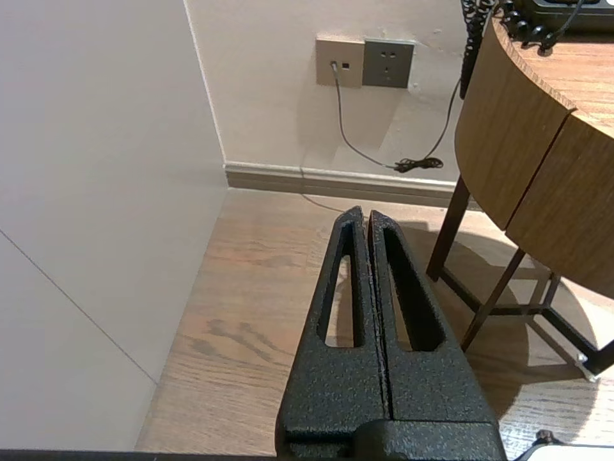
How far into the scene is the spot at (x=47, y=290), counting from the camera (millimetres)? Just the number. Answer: 514
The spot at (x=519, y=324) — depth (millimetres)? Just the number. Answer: 822
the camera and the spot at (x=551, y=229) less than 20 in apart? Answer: yes
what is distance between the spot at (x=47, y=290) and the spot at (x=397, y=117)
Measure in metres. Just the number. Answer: 0.648
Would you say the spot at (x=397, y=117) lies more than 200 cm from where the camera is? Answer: no
